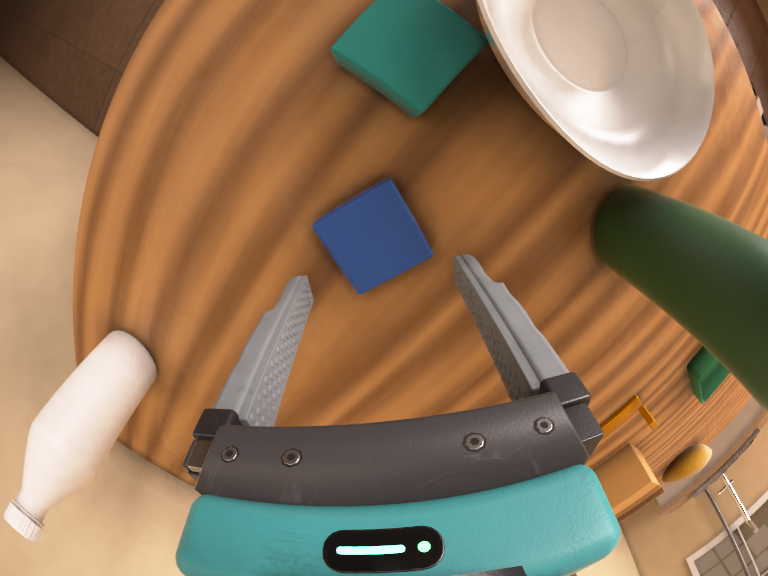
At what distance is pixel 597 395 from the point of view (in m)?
0.280

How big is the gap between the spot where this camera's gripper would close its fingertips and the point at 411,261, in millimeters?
26

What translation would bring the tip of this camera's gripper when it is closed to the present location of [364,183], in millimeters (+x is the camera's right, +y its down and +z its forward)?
(-10, -58, 8)

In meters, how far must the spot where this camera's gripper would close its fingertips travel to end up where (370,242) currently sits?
0.024

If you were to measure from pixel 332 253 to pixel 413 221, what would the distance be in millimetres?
51

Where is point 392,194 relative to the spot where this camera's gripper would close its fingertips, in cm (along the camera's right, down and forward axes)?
(0.6, -4.7, -0.4)

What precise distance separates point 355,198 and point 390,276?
5.2 cm

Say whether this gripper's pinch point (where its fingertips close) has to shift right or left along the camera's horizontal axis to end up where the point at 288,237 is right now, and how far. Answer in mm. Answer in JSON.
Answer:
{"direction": "left", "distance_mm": 61}

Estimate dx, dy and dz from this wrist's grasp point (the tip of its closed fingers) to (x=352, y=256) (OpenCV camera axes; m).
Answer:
(-0.018, -0.014, 0.012)

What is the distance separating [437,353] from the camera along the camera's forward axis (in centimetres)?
23.6

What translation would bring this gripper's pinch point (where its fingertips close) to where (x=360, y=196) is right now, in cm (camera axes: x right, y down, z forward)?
(-1.2, -4.6, -0.3)

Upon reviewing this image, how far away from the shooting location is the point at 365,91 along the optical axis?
15.0 cm

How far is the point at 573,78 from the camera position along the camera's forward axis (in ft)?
0.445

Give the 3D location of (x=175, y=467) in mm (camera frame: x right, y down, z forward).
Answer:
(-331, 285, 344)

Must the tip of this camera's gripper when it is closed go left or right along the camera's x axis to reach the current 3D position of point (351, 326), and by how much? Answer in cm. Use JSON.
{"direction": "left", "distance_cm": 2.3}

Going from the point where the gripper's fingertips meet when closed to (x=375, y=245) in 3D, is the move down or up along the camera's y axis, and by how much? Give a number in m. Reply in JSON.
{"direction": "up", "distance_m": 0.020}

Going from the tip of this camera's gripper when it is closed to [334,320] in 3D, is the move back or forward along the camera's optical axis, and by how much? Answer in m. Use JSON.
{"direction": "forward", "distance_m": 0.051}

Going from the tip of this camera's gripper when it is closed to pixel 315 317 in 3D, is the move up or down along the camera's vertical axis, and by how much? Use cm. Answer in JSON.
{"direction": "down", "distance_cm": 2.7}

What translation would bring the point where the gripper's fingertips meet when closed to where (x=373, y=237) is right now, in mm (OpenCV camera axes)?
(-5, -24, 7)
